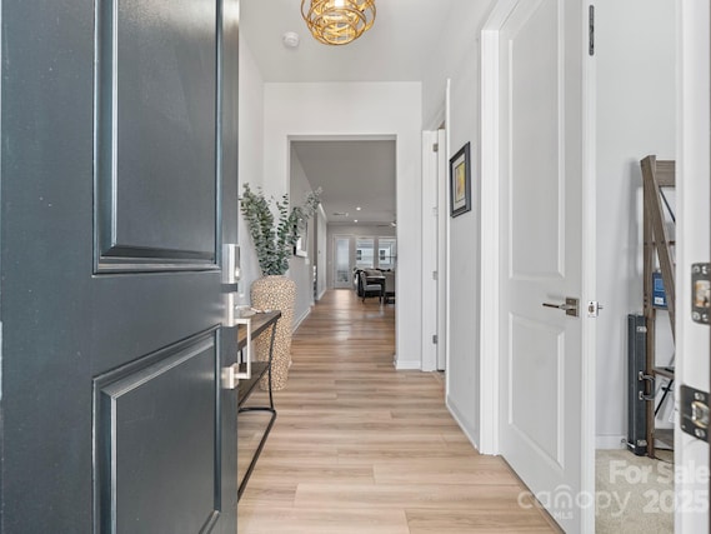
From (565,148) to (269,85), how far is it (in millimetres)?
3131

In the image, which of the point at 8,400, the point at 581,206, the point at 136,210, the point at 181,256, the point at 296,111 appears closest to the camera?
the point at 8,400

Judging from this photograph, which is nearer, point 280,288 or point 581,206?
point 581,206

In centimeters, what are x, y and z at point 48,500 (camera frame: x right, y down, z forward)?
(-40, 30, 46)

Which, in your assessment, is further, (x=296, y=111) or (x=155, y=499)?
(x=296, y=111)

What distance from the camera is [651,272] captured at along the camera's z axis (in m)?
2.00

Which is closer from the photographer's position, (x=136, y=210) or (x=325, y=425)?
(x=136, y=210)

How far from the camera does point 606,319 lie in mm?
2122

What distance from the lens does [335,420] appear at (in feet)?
7.93

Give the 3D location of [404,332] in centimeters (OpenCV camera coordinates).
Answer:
(48, 66, 373)

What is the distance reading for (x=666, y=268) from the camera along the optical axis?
6.08 ft

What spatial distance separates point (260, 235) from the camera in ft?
9.84

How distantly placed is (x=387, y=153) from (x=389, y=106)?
2437mm

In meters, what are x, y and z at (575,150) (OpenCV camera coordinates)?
(0.80, -0.43, 1.39)

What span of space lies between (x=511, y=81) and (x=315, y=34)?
4.50ft

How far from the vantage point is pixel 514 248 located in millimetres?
1871

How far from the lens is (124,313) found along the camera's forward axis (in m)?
0.62

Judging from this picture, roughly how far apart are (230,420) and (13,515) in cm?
71

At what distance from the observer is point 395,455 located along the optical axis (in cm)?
200

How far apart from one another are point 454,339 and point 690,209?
7.22 ft

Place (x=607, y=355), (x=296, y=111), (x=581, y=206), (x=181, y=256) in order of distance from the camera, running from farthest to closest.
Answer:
(x=296, y=111), (x=607, y=355), (x=581, y=206), (x=181, y=256)

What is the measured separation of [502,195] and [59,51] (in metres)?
1.90

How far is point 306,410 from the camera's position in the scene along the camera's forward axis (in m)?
2.57
